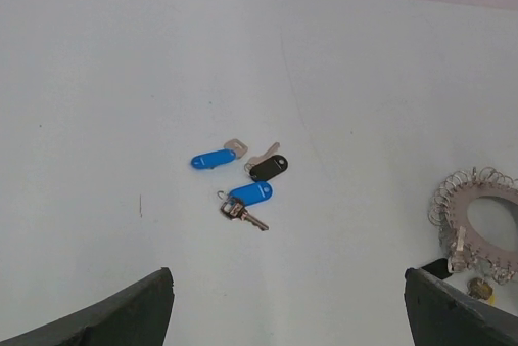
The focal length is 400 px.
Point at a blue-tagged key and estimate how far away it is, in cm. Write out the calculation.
Location: (260, 191)
Edge pixels: (237, 198), (271, 189)
Apparent span = sqrt((271 - 237)**2 + (198 - 189)**2) = 35 px
Physical span ~ 3.8 cm
Depth = focal length * physical span / apparent span = 400 * 3.8 / 35 = 43.4 cm
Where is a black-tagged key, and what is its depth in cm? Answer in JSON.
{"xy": [273, 166], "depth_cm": 44.3}
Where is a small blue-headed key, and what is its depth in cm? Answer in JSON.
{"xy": [234, 148], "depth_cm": 44.3}
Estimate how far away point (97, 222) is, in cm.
37.6
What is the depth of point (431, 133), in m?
0.521
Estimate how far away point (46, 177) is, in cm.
38.4
